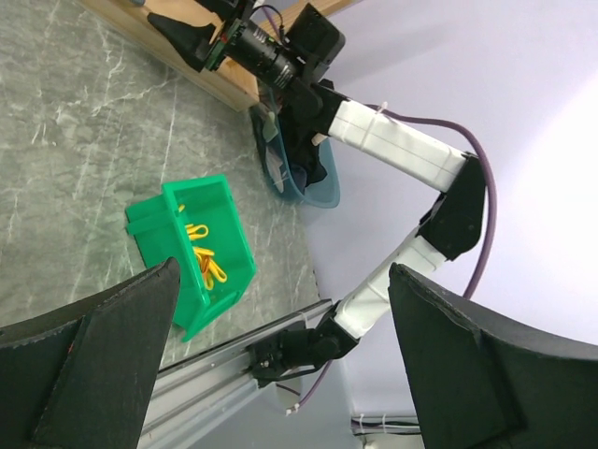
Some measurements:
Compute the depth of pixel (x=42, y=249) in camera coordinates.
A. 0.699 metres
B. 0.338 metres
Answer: B. 0.338 metres
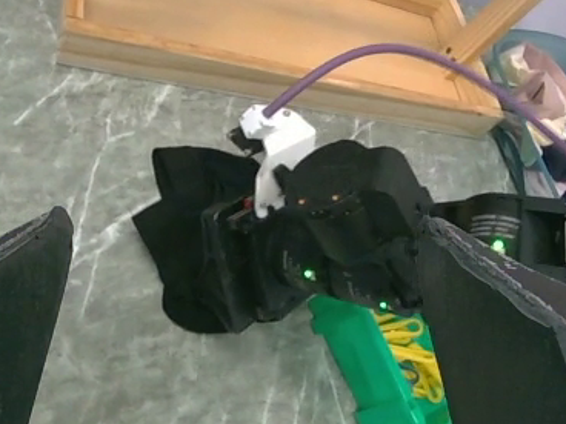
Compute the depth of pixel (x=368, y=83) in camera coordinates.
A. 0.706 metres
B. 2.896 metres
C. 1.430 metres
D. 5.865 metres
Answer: A. 0.706 metres
